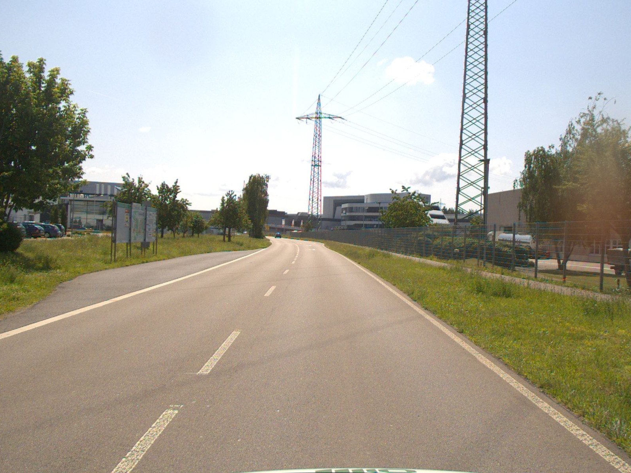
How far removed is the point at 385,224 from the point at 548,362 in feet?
195

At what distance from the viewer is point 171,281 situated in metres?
19.7

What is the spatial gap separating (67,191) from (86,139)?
244cm

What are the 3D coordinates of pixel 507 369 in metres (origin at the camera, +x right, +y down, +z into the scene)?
(2.21, 1.47, 7.29)

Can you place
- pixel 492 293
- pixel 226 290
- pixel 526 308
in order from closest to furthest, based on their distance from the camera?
pixel 526 308 < pixel 492 293 < pixel 226 290

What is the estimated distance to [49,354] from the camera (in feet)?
26.3

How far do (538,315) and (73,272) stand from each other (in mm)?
16375

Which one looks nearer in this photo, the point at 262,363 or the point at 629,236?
the point at 262,363

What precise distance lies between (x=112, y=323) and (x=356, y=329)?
409cm

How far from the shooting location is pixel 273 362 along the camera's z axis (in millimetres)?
7821

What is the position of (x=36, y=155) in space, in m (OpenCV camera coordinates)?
(-10.21, -2.83, 23.61)

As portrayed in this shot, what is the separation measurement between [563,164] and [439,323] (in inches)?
1527

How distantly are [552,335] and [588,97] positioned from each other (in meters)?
41.0

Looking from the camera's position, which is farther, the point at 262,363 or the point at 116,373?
the point at 262,363

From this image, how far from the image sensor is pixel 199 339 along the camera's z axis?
9230 millimetres

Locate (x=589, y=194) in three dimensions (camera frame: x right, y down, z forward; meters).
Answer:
(9.22, -1.35, 21.15)

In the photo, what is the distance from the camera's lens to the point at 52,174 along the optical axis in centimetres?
2496

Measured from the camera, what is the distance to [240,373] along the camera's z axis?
6973mm

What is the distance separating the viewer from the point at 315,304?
13909mm

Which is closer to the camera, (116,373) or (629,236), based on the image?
(116,373)

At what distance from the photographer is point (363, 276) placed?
2354 cm

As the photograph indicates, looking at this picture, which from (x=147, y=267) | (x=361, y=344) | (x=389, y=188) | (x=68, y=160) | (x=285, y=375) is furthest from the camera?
(x=389, y=188)

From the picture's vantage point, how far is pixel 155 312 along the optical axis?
1226 centimetres
